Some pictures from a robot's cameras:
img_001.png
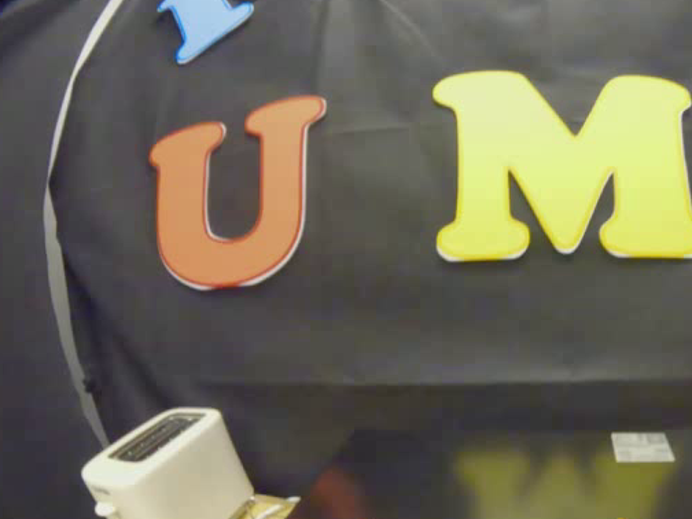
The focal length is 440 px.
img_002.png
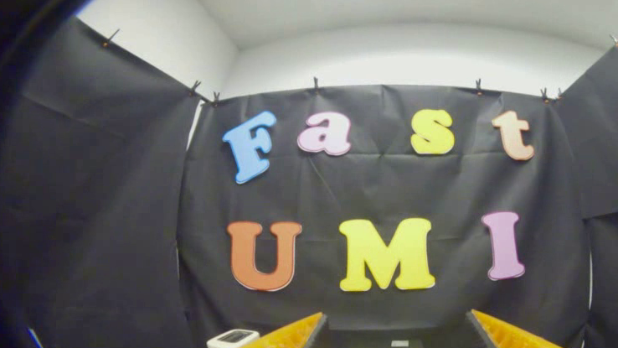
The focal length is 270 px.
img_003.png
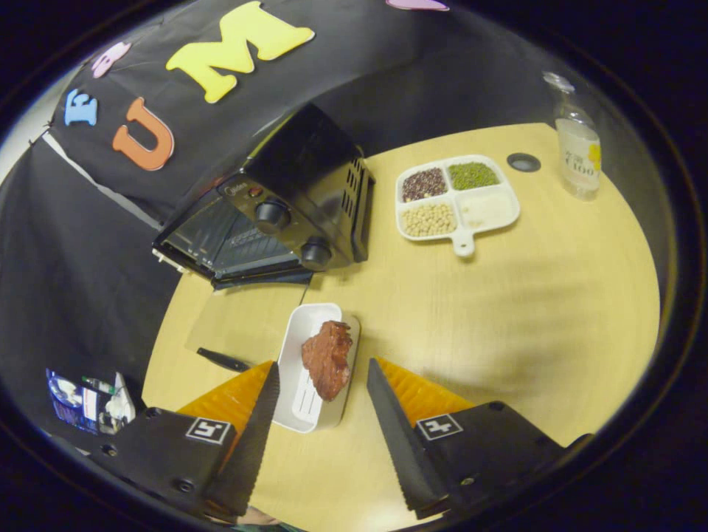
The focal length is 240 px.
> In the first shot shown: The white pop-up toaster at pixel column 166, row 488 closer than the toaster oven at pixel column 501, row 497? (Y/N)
N
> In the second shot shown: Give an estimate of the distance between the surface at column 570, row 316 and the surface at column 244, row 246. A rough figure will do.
roughly 1.39 m
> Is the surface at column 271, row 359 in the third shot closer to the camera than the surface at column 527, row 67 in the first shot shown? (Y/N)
Y
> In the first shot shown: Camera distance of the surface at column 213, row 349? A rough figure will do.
roughly 0.65 m
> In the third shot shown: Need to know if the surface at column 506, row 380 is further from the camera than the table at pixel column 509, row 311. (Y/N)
N
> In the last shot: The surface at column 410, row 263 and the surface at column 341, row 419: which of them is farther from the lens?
the surface at column 410, row 263
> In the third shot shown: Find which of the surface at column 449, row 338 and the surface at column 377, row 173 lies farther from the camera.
the surface at column 377, row 173
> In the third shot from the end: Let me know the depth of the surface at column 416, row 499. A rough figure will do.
roughly 0.25 m
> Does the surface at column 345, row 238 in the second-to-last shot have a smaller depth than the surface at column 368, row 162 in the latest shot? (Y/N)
N
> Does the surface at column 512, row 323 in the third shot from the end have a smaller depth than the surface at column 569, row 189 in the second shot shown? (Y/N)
Y
